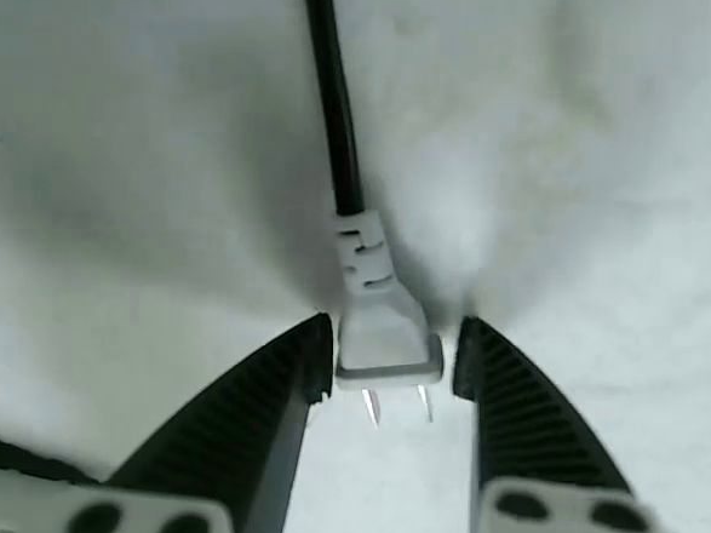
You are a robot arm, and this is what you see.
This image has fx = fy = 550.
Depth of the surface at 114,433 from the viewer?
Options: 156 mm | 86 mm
156 mm
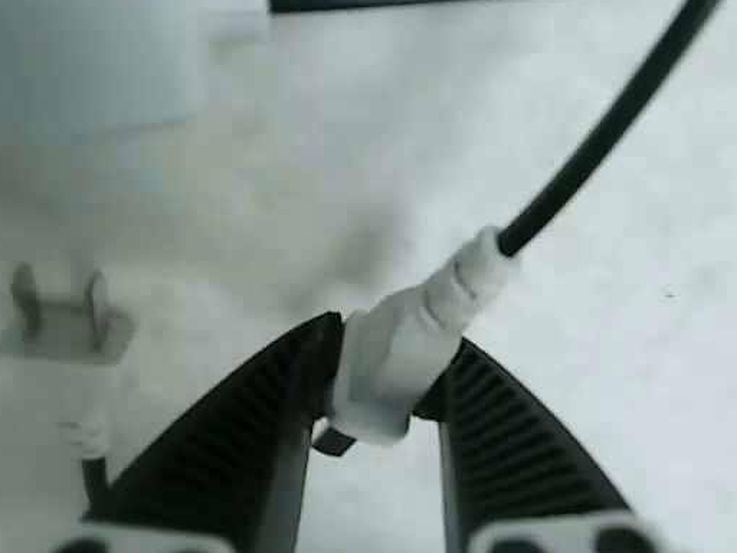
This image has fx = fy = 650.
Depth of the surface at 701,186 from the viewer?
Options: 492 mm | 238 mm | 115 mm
115 mm
